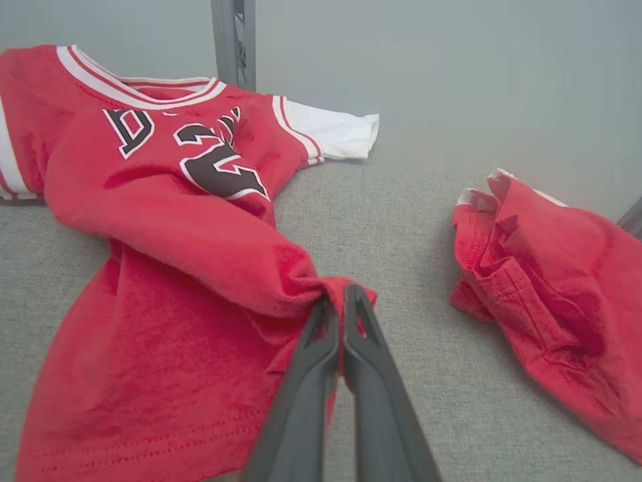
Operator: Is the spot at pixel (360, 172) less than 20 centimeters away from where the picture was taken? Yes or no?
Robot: No
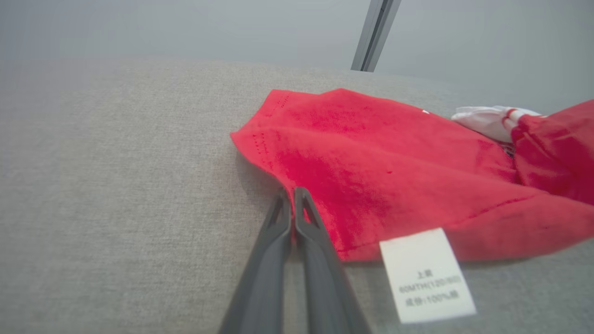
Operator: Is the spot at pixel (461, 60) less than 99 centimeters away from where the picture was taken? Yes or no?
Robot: Yes
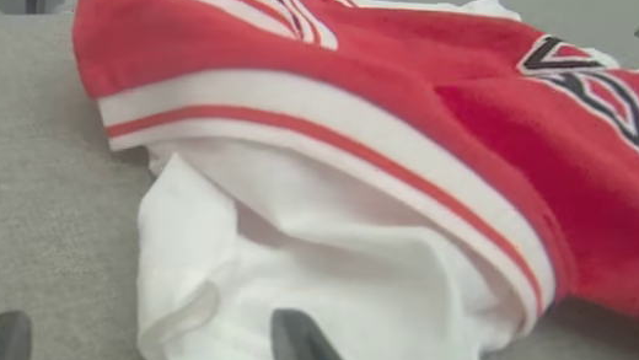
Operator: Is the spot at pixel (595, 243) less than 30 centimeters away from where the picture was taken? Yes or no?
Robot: Yes
